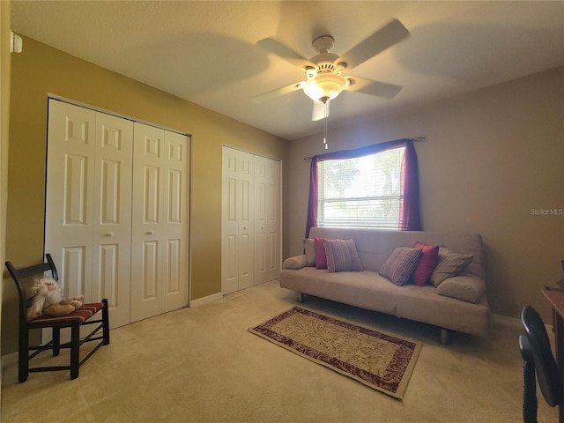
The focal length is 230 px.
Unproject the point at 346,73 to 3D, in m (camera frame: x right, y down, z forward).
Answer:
(0.66, -1.39, 2.31)

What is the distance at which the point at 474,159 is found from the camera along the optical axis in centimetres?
265

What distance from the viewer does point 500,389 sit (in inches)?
58.8

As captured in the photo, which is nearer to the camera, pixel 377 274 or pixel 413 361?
pixel 413 361

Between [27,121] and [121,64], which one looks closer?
[27,121]

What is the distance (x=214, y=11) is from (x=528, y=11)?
218 cm

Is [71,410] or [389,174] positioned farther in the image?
[389,174]

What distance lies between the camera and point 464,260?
223 cm

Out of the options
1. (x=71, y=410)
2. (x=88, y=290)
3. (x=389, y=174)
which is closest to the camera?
(x=71, y=410)

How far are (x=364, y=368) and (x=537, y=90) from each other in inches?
125

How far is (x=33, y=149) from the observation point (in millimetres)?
1853

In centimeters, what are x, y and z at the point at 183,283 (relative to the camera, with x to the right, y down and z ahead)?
(-123, 90, 286)

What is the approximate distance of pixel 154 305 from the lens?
2580 mm

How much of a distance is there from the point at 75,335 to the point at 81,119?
72.2 inches

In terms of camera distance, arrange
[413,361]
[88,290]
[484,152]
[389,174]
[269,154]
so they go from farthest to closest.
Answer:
1. [269,154]
2. [389,174]
3. [484,152]
4. [88,290]
5. [413,361]

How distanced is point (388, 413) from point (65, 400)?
1.95m

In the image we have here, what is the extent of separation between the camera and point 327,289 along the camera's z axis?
2.63 metres

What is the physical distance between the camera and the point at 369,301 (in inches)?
92.6

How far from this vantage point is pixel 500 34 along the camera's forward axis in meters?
1.78

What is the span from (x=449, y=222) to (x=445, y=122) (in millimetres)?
1228

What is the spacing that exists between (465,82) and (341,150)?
1.64 m

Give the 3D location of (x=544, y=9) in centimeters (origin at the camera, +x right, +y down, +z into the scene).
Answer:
(179, -138, 156)

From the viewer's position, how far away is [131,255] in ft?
7.95
